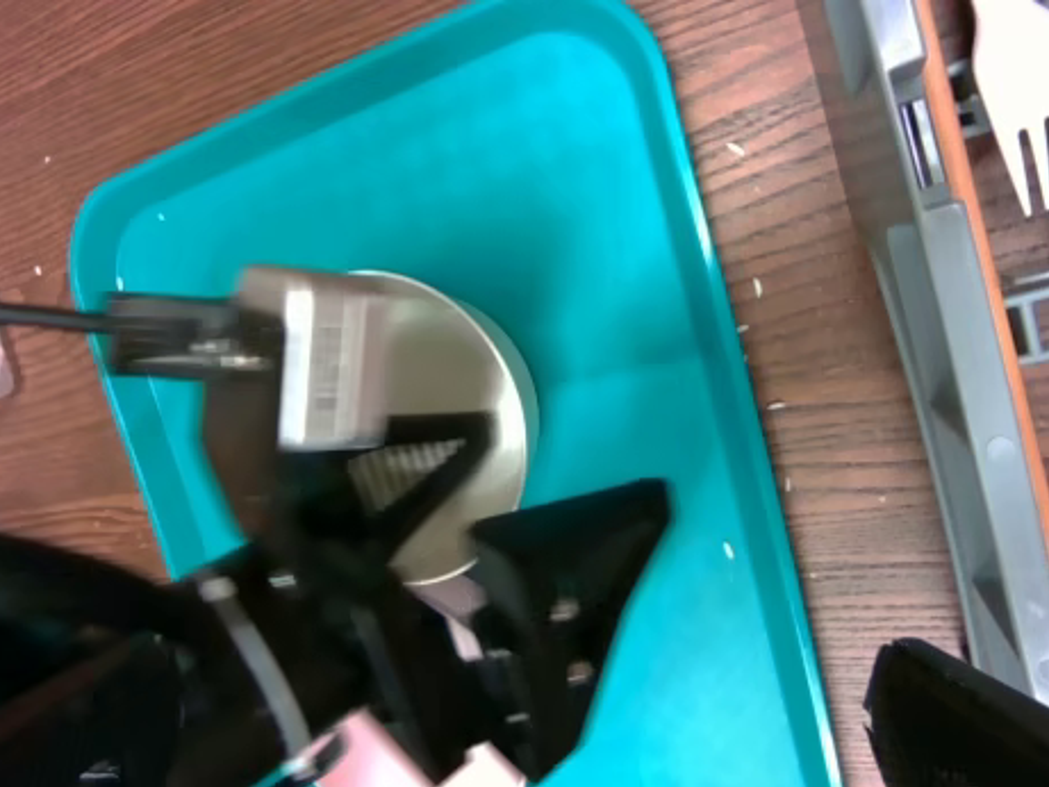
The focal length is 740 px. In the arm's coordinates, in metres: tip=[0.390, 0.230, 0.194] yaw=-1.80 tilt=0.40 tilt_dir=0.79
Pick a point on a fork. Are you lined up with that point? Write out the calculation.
Fork: pixel (1034, 103)
Going straight down, the gripper lands at: (705, 389)
Offset right in the image ≈ 0.085 m
Offset up in the image ≈ 0.091 m
Image right, in the arm's axes = (cos(yaw), sin(yaw)) = (cos(-1.80), sin(-1.80)) = (-0.227, -0.974)
Image up, in the arm's axes = (-sin(yaw), cos(yaw)) = (0.974, -0.227)
Move = offset right * image right + offset up * image up = 0.085 * (-0.227, -0.974) + 0.091 * (0.974, -0.227) = (0.069, -0.103) m
New position = tip + move = (0.390, 0.230) + (0.069, -0.103) = (0.459, 0.127) m
Distance to move = sqrt(0.069^2 + (-0.103)^2) = 0.124 m
Lined up (within 0.02 m)? 0.124 >= 0.02, so no
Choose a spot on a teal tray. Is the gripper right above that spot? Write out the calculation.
Teal tray: pixel (645, 271)
Going straight down, the gripper lands at: (705, 389)
Offset right in the image ≈ -0.024 m
Offset up in the image ≈ 0.043 m
Image right, in the arm's axes = (cos(yaw), sin(yaw)) = (cos(-1.80), sin(-1.80)) = (-0.227, -0.974)
Image up, in the arm's axes = (-sin(yaw), cos(yaw)) = (0.974, -0.227)
Move = offset right * image right + offset up * image up = -0.024 * (-0.227, -0.974) + 0.043 * (0.974, -0.227) = (0.047, 0.014) m
New position = tip + move = (0.390, 0.230) + (0.047, 0.014) = (0.437, 0.244) m
Distance to move = sqrt(0.047^2 + 0.014^2) = 0.049 m
Lined up (within 0.02 m)? 0.049 >= 0.02, so no
